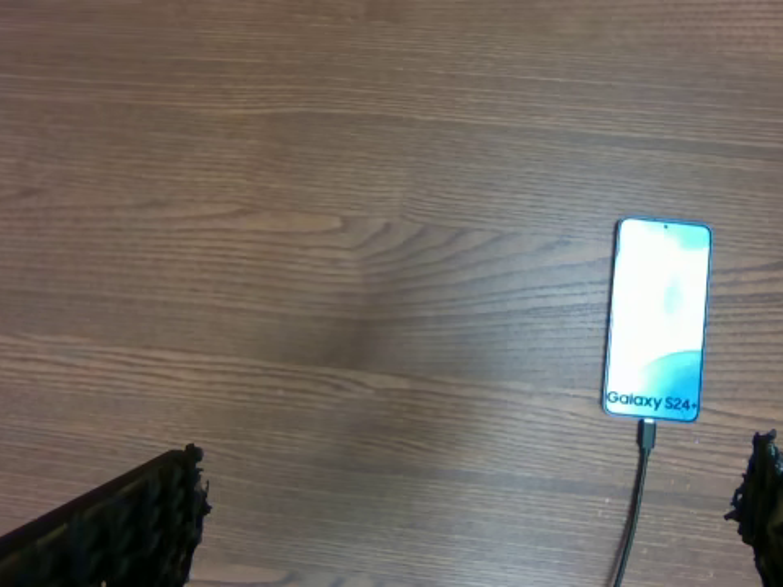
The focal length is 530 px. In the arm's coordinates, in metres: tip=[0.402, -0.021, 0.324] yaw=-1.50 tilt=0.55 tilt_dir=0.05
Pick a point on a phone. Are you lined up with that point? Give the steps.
Phone: pixel (663, 247)
Where the gripper would land: (449, 376)
Error right in the picture ≈ 0.169 m
Error up in the picture ≈ 0.104 m
Picture right, in the arm's axes = (cos(yaw), sin(yaw)) = (cos(-1.50), sin(-1.50)) = (0.071, -0.997)
Picture up, in the arm's axes = (-sin(yaw), cos(yaw)) = (0.997, 0.071)
Move = error right · picture right + error up · picture up = 0.169 · (0.071, -0.997) + 0.104 · (0.997, 0.071) = (0.116, -0.161) m
Goal = tip + move = (0.402, -0.021) + (0.116, -0.161) = (0.518, -0.182) m
Distance to move = √(0.116² + (-0.161)²) = 0.198 m
Lined up (within 0.02 m)? 0.198 ≥ 0.02, so no
